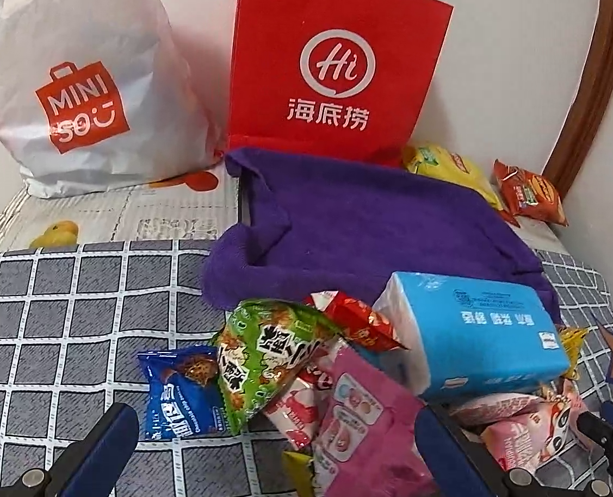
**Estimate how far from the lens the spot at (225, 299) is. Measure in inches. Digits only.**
9.3

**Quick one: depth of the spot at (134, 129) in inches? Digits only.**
11.8

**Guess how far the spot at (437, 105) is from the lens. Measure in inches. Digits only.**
20.4

